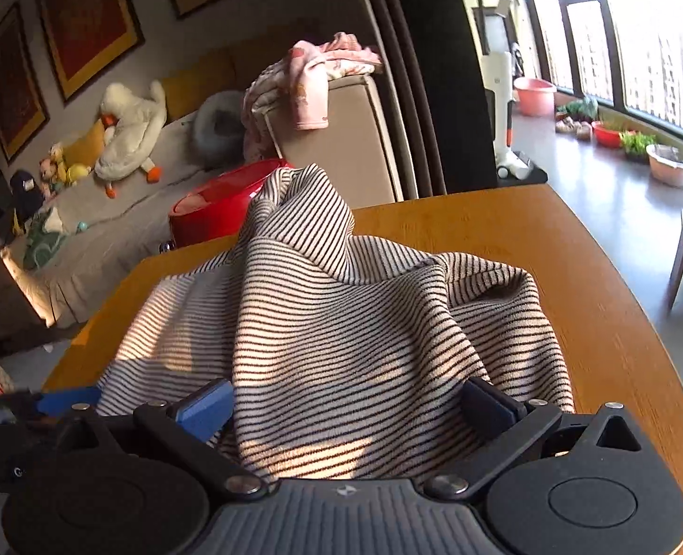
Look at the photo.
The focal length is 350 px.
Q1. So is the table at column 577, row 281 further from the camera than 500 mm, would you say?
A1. no

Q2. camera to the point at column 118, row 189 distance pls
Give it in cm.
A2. It's about 147.0 cm away.

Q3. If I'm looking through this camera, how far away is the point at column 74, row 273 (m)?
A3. Roughly 1.039 m from the viewpoint.

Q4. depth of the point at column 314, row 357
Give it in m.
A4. The depth is 0.175 m.

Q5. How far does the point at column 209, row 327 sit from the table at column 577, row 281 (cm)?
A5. It comes to 24.3 cm.

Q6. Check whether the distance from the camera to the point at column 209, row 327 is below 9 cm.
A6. no

